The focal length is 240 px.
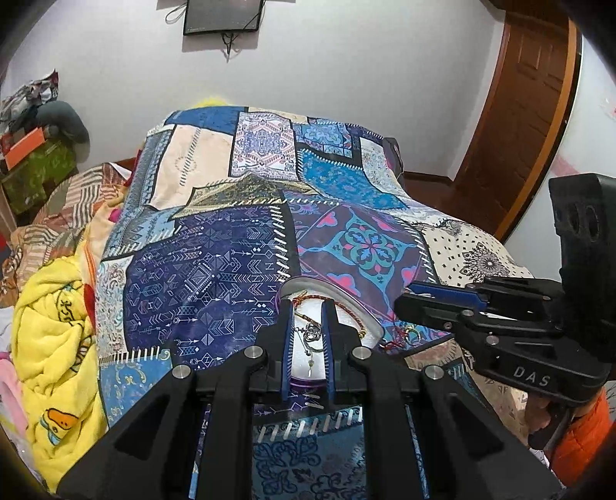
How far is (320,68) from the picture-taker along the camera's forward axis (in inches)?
43.29

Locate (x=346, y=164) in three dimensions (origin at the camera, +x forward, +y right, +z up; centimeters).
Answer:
(67.0, 11.1, 24.8)

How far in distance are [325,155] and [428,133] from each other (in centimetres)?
149.8

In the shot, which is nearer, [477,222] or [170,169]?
[170,169]

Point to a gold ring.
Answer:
(410, 334)

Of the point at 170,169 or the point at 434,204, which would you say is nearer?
the point at 170,169

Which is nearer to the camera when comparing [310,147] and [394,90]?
[310,147]

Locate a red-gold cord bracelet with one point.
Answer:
[351,313]

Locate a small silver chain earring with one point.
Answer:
[313, 333]

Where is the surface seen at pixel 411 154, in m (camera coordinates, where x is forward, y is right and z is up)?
(1.723, 0.848, 0.779)

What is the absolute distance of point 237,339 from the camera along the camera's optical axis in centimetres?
19.1

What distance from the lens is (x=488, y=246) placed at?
33.7 centimetres

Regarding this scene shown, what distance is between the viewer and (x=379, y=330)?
0.627 feet

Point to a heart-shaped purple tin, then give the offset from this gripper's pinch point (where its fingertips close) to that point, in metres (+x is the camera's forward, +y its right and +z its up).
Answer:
(375, 325), offset (0.064, 0.059, -0.034)

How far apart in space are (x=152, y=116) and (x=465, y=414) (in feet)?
5.187

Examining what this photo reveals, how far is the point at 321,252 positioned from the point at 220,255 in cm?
11.5

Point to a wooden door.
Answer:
(519, 115)

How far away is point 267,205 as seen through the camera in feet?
1.013

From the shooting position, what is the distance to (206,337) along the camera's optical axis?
0.189 m

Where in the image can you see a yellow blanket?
(54, 346)

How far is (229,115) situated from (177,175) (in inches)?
11.69

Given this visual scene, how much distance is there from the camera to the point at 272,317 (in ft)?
0.699

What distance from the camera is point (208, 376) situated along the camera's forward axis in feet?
0.218
